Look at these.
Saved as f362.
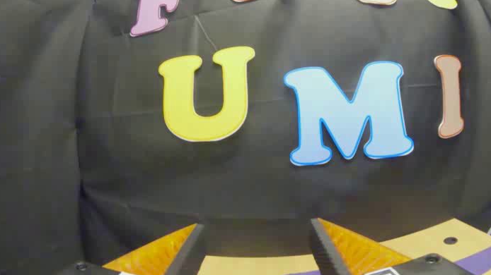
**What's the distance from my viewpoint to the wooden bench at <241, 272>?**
around 23.3in

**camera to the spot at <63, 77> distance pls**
around 30.9in

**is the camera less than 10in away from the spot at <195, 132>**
no

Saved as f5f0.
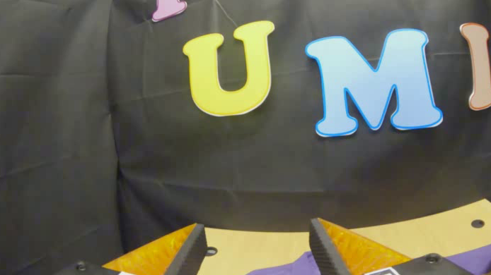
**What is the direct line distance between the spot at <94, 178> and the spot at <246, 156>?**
around 30.7in

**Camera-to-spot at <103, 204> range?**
around 36.8in

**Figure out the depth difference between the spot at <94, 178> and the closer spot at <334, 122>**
around 11.7in

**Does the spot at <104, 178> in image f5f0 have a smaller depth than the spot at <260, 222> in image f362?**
no

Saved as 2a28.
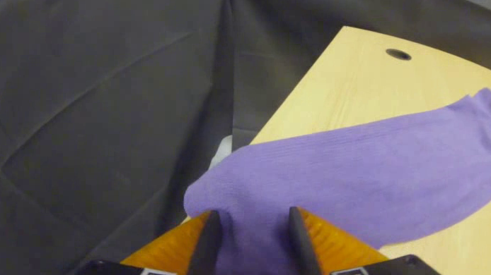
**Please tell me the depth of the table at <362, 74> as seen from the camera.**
around 12.2in

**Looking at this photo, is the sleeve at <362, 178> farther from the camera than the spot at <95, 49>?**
no

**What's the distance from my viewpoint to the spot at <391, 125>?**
around 8.2in

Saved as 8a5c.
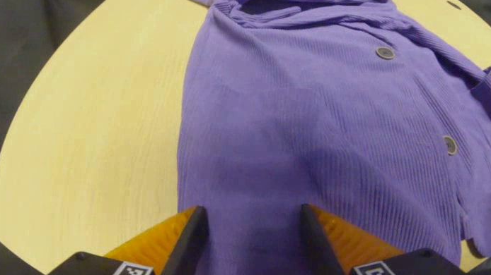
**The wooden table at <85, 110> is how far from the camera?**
around 8.6in

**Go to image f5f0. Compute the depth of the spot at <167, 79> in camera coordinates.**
around 32.3in

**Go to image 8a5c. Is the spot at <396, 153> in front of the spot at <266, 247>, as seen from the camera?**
no

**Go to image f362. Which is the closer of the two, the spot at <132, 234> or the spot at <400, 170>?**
the spot at <400, 170>

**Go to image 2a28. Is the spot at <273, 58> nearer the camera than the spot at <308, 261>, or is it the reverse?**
the spot at <308, 261>

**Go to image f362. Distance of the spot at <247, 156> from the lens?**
around 27.2in

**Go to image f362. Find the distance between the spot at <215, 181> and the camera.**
around 27.8in

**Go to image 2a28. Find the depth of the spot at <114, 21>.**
around 14.9in

